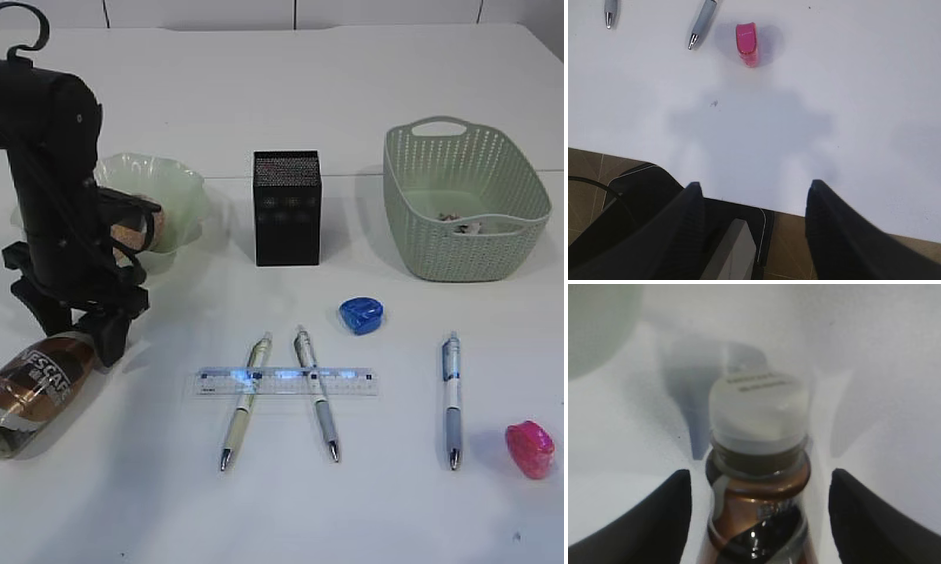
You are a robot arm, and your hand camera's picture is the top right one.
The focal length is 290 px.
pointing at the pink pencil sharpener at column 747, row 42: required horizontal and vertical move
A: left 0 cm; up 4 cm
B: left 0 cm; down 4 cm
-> A
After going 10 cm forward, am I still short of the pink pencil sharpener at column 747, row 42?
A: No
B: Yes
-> B
